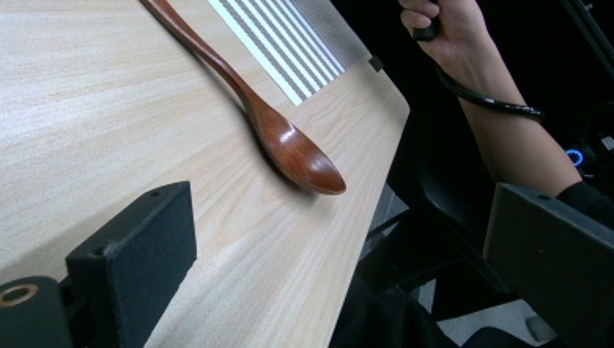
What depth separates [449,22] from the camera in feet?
1.23

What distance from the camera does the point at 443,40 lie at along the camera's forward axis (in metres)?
0.39

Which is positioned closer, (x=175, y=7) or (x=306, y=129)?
(x=175, y=7)

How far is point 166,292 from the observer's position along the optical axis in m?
0.08

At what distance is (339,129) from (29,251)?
224mm

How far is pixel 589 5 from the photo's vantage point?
988mm

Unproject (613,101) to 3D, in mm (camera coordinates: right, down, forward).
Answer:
(974, -231, 1070)

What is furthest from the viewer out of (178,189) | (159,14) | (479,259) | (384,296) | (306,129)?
(479,259)

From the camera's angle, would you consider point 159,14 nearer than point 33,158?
No

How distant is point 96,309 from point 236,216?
0.315ft

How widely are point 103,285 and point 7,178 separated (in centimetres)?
6.9

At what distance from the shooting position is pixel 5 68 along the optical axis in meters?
0.12

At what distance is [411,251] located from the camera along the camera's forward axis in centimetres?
48.5

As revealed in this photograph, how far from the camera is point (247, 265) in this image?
14.7cm

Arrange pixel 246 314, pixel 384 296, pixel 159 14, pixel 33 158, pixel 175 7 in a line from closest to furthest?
pixel 33 158 < pixel 246 314 < pixel 159 14 < pixel 175 7 < pixel 384 296

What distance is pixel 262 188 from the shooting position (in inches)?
7.04

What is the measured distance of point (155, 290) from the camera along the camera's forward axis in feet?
0.25

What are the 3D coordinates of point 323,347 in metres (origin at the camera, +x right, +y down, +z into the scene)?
(0.007, 0.077, 0.152)

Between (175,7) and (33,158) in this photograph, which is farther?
(175,7)

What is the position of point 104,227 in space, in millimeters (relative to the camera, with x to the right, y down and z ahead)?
(-41, 11, 69)

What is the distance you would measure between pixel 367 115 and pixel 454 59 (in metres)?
0.14

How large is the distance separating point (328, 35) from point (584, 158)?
1190mm

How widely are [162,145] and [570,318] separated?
0.479 feet
